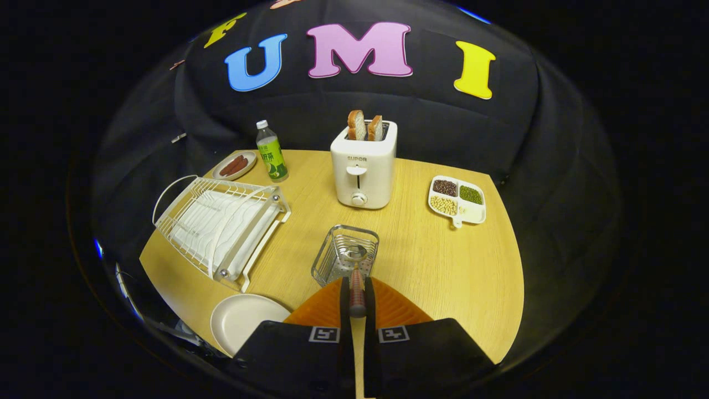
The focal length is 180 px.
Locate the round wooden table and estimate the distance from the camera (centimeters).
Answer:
(443, 266), 30.0 centimeters

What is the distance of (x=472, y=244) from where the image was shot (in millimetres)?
325

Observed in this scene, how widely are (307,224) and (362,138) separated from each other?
253 mm

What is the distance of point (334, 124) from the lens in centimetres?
59.8

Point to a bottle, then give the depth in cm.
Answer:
(271,153), 42.6 cm

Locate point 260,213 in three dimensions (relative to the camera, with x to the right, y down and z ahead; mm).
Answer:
(-194, 15, 320)

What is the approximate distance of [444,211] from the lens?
1.256 ft

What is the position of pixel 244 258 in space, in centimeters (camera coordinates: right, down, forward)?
(-23.1, 12.0, 29.9)

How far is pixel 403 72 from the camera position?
40.9cm

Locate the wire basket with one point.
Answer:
[345, 255]

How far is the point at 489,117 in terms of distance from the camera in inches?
17.90

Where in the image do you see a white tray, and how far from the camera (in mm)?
(458,200), 395 mm

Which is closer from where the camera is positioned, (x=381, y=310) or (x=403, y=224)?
(x=381, y=310)

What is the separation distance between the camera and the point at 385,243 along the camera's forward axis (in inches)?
13.92

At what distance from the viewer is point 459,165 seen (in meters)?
0.645

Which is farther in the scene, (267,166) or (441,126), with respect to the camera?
(441,126)

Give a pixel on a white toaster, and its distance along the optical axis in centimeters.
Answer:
(362, 169), 32.2 centimeters

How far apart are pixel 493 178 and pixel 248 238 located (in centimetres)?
93.2

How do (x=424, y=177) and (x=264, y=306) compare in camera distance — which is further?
(x=424, y=177)

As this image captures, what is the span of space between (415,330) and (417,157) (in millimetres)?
686

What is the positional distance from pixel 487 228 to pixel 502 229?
0.051 meters

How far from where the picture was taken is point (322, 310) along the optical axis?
0.088 meters

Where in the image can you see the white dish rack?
(219, 227)
